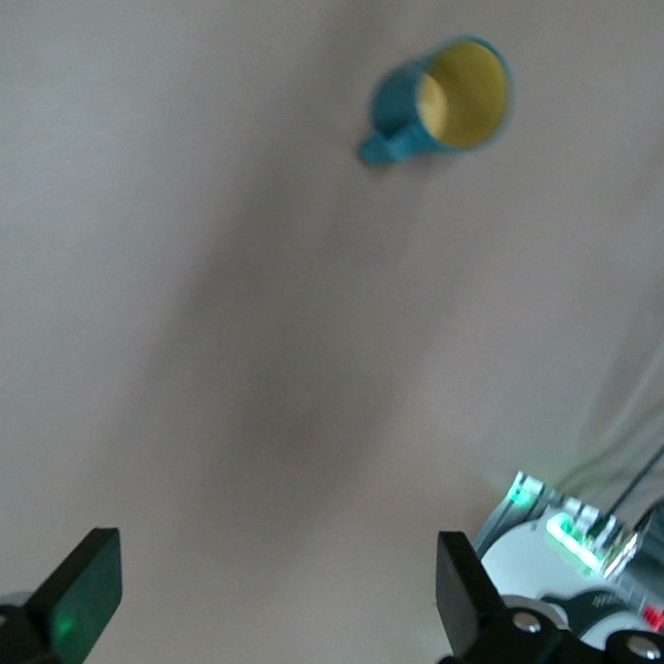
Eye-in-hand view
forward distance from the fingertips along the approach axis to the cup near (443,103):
33.5 cm
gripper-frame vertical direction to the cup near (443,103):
up
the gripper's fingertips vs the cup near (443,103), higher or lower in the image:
lower
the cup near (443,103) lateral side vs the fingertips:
right
